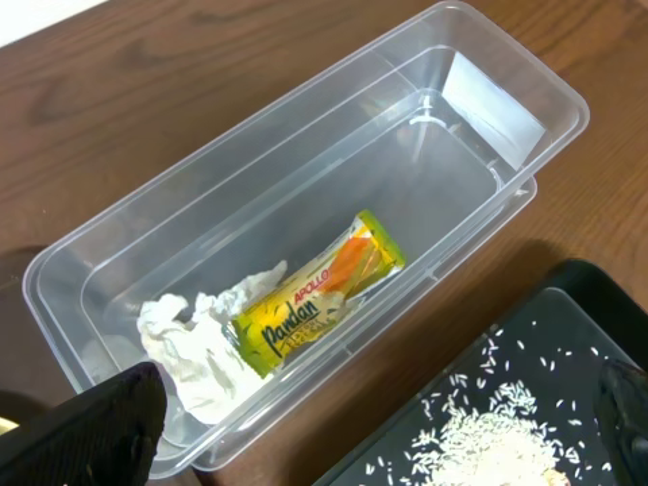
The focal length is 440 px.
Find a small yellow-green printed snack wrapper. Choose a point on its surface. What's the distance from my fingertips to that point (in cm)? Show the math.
Where the fingertips would meet: pixel (370, 402), depth ≈ 9.5 cm
Small yellow-green printed snack wrapper: pixel (304, 308), depth ≈ 30.3 cm
Forward = object depth - fingertip depth = 30.3 - 9.5 = 20.8 cm
Right of the fingertips ≈ -4.6 cm
Down from the fingertips ≈ 1.2 cm
Straight-line distance = √(forward² + right² + down²) = √(20.8² + (-4.6)² + 1.2²) = 21.3 cm
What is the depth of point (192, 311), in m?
0.297
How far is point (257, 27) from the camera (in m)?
0.425
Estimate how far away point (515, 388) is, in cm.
30.4
